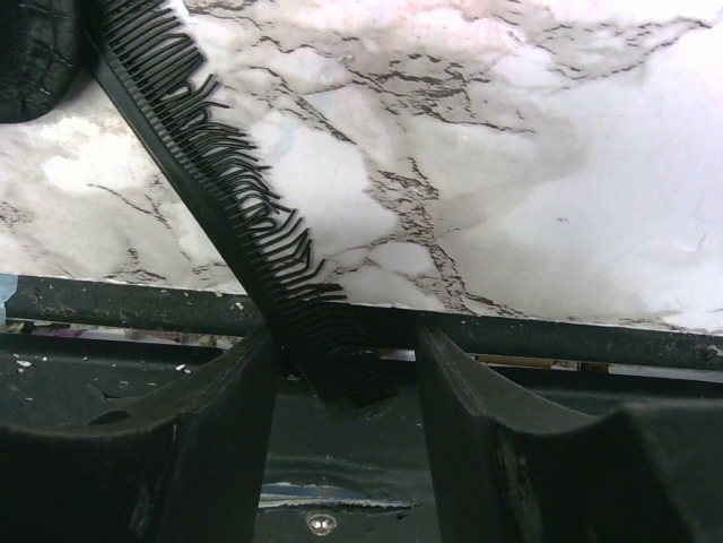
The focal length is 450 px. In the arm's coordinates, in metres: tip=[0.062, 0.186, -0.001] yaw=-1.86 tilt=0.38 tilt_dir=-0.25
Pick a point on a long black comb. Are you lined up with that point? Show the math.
Long black comb: at (149, 61)
Where the gripper would land: (346, 332)
Gap right in the image ~ -0.040 m
Gap up in the image ~ 0.083 m
Image right, in the arm's axes = (cos(yaw), sin(yaw)) = (cos(-1.86), sin(-1.86)) = (-0.285, -0.958)
Image up, in the arm's axes = (-sin(yaw), cos(yaw)) = (0.958, -0.285)
Move = gap right * image right + gap up * image up = -0.040 * (-0.285, -0.958) + 0.083 * (0.958, -0.285) = (0.091, 0.015) m
New position = tip + move = (0.062, 0.186) + (0.091, 0.015) = (0.153, 0.201) m
Distance to move = sqrt(0.091**2 + 0.015**2) = 0.092 m
Lined up (within 0.02 m)? 0.092 >= 0.02, so no
